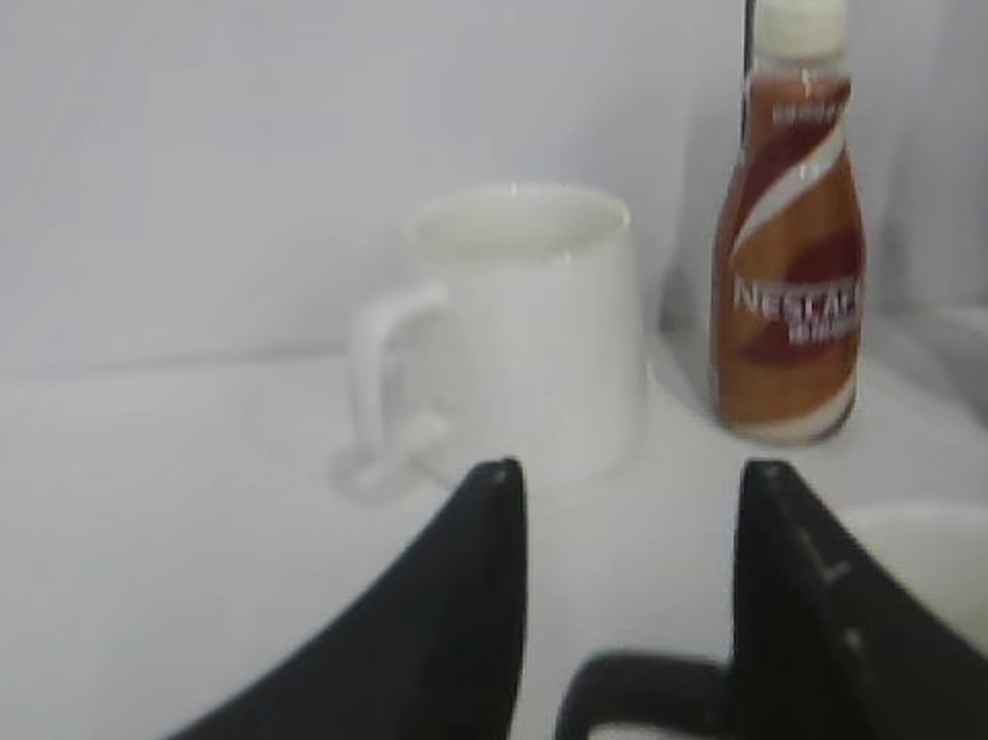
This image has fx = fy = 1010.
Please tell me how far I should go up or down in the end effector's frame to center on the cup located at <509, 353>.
down: 7.5 cm

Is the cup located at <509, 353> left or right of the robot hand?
left

